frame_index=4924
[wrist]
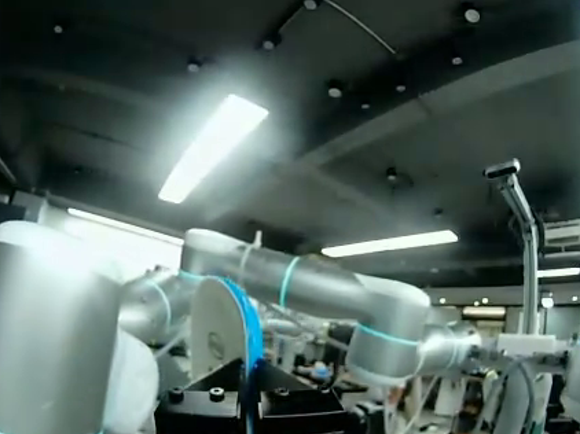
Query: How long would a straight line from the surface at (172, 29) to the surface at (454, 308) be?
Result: 5.63 meters.
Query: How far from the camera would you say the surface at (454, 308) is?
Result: 4.55 meters.
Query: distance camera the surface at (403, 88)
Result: 1.81 meters.
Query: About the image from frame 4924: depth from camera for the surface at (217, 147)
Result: 2.20 meters.
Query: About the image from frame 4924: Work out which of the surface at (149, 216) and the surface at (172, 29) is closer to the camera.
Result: The surface at (172, 29).
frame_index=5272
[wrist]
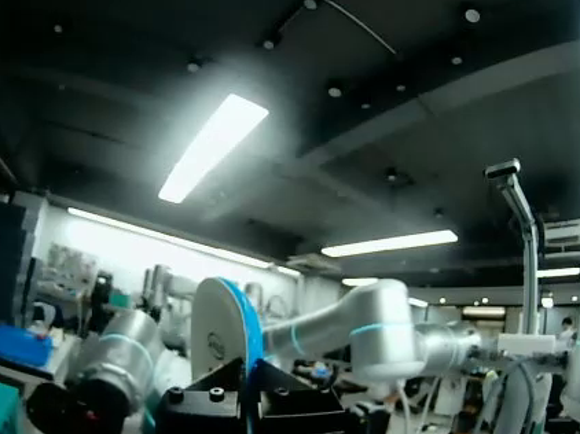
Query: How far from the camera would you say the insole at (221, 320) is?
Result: 0.12 meters.
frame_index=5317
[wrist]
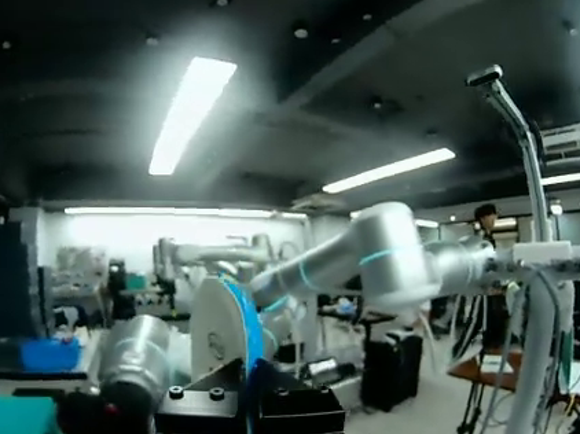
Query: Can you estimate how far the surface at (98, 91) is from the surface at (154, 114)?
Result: 0.69 meters.
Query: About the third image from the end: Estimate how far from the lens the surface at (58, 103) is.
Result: 2.14 meters.
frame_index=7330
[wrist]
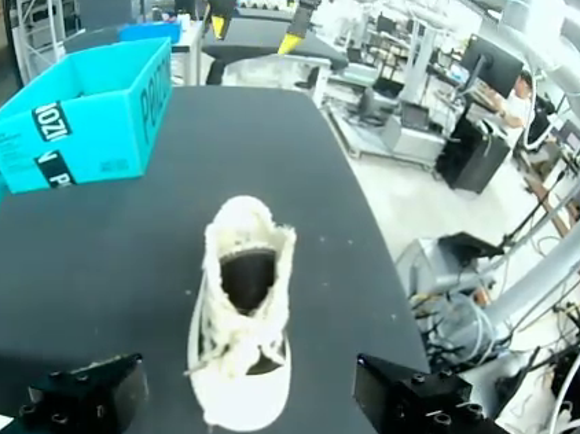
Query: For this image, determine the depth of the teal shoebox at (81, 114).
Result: 0.31 meters.
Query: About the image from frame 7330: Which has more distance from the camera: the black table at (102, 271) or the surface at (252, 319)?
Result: The black table at (102, 271).
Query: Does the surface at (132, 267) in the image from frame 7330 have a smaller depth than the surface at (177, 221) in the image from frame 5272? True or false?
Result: True.
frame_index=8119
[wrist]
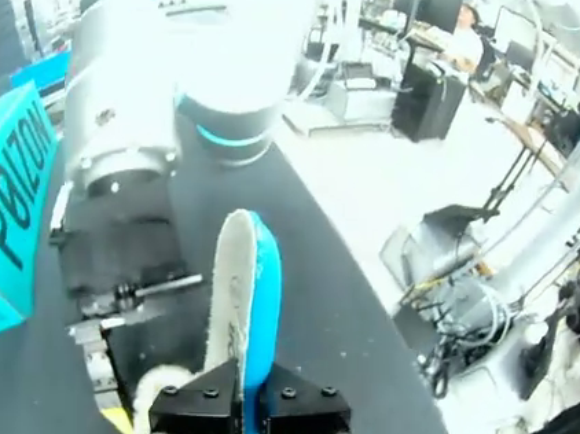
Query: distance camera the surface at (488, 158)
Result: 2.25 meters.
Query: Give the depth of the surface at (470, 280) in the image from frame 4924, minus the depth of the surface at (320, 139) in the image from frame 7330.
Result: 3.86 meters.
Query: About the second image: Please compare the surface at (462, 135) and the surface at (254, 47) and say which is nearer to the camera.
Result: The surface at (254, 47).
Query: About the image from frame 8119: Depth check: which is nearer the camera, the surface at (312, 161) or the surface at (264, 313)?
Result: The surface at (264, 313).
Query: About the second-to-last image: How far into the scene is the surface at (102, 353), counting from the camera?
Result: 0.24 meters.
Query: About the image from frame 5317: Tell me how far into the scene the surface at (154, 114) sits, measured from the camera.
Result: 2.67 meters.
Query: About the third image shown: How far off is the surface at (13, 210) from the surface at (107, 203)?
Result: 1.88 meters.
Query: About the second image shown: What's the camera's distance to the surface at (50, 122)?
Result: 2.45 meters.
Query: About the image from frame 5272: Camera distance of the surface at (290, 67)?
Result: 1.98 meters.
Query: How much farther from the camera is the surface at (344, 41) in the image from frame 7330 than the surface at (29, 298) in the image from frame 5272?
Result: 2.29 meters.
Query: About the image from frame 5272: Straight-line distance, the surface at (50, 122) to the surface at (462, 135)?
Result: 4.32 meters.
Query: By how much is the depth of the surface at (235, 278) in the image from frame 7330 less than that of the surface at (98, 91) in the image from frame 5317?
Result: 1.81 meters.
